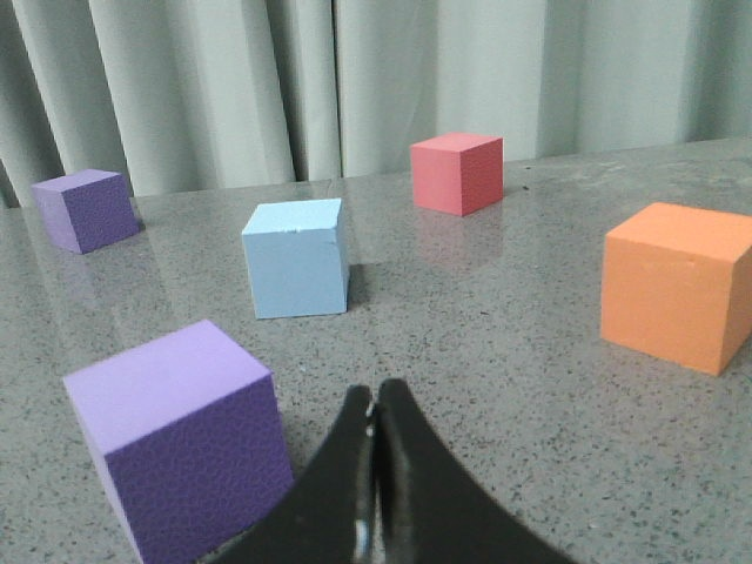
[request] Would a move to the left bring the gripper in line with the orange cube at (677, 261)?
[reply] No.
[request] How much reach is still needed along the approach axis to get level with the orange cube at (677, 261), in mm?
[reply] 162
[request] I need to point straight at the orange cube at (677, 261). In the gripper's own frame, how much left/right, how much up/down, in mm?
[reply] right 140 and down 23
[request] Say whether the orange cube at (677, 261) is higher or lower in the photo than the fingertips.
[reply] Higher.
